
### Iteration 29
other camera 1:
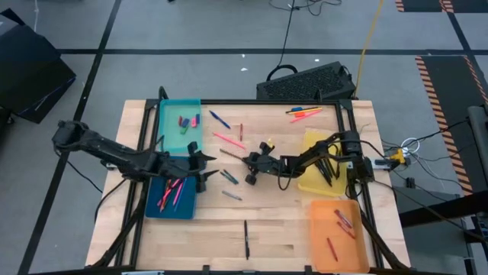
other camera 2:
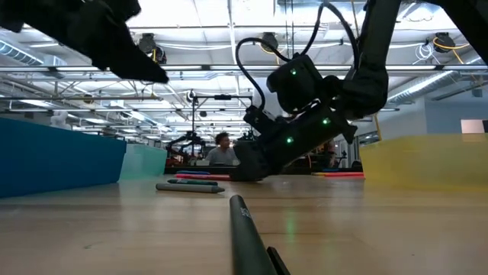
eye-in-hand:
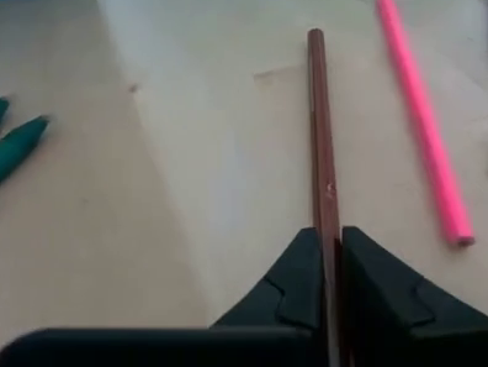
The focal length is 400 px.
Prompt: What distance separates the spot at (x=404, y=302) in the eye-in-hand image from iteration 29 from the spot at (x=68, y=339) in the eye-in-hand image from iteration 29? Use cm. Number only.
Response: 5.0

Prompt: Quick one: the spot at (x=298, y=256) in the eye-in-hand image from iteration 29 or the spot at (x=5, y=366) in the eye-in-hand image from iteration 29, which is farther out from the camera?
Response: spot at (x=298, y=256) in the eye-in-hand image from iteration 29


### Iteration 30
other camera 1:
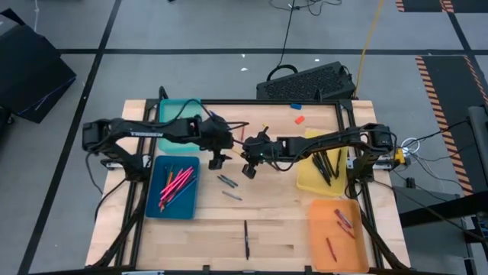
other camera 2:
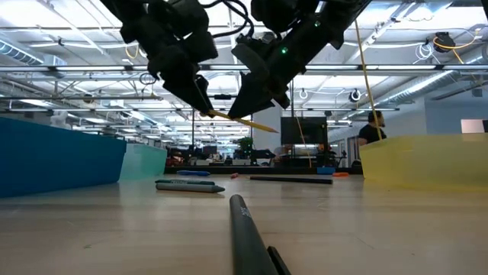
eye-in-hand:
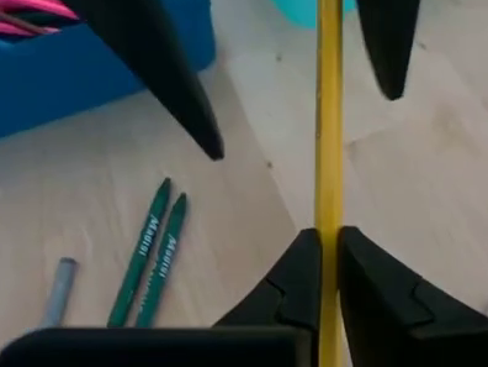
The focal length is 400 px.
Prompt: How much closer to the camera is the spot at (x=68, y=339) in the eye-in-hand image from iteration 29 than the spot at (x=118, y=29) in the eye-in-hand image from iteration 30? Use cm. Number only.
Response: 5.8

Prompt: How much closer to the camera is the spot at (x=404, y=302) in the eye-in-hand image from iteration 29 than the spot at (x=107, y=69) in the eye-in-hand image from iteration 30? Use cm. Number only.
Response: 19.9

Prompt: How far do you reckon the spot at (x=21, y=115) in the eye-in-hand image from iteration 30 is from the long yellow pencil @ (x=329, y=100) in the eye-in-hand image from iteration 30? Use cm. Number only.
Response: 23.9

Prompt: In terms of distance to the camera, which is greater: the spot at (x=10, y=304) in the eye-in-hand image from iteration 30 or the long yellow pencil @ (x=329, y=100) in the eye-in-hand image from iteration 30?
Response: spot at (x=10, y=304) in the eye-in-hand image from iteration 30

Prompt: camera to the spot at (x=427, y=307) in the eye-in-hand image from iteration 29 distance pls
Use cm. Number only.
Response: 6.1

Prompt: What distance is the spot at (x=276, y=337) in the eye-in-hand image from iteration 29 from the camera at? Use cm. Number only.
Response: 3.5

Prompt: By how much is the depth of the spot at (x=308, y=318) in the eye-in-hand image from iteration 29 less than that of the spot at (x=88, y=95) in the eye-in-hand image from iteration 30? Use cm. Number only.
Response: 21.7

